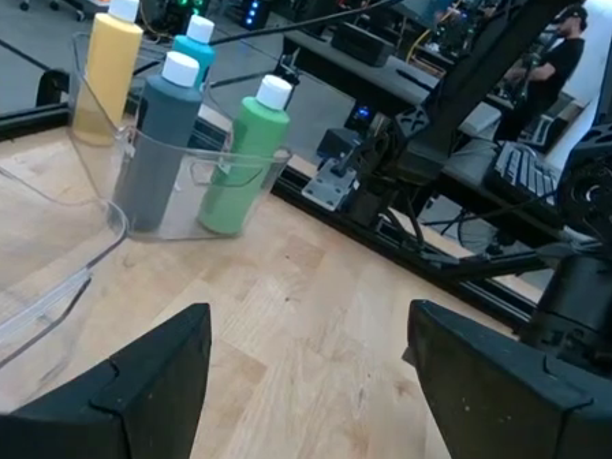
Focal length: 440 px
The camera is separated from the point at [349, 447] by 320 mm.
The distance between the camera and the point at [120, 189] comes out to 384 mm.
The distance from the camera to the point at [405, 68] exceeds that to the point at [410, 137] by 582 mm.
From the lens, the point at [111, 67] is about 453 mm away.
The point at [142, 245] has a depth from the camera of 397 mm.
Relative to the camera, the point at [318, 291] sits at a depth of 464 mm.
